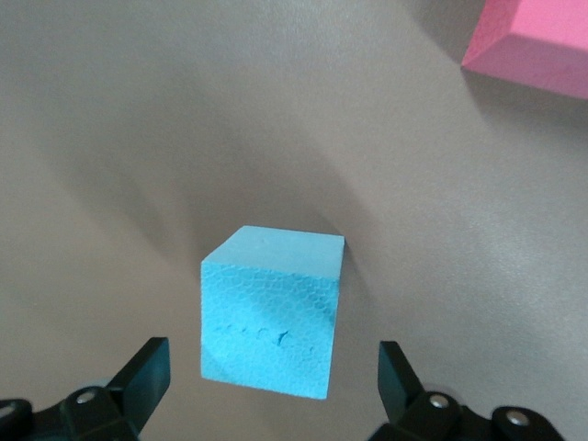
Q: If a tool sweeps the light blue block at 270,280 leftward in the camera image, does the light blue block at 270,280 get closer to the pink block at 527,41?
A: No.
Q: Hauling the light blue block at 270,280 over to the pink block at 527,41, which side of the light blue block at 270,280 is the leading side, right or left?
A: Right.
Q: Counting pixel rows from the top of the image, which of the pink block at 527,41 or the light blue block at 270,280 has the lower row index?
A: The pink block.
